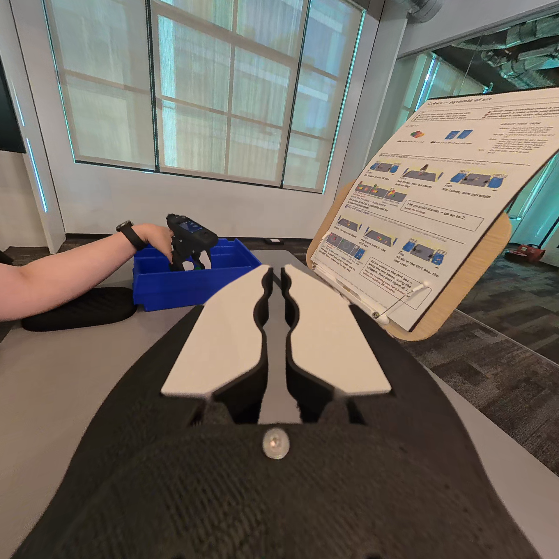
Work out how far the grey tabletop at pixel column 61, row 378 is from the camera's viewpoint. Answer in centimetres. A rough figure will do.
About 36 centimetres.

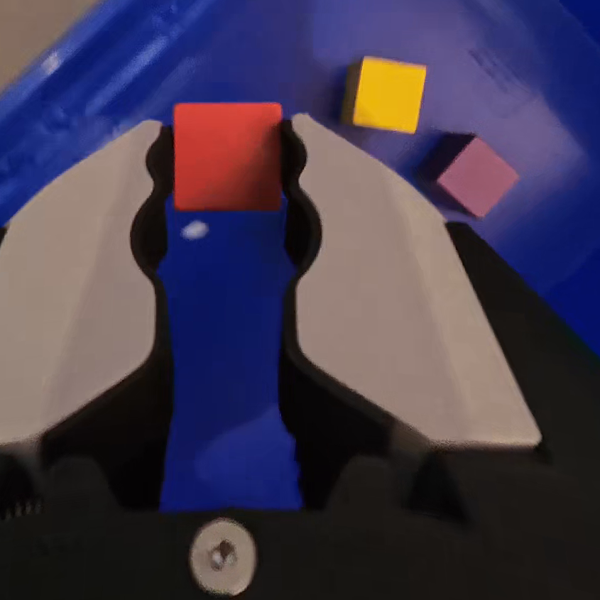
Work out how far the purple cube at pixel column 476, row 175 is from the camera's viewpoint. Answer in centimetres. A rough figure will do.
About 23 centimetres.

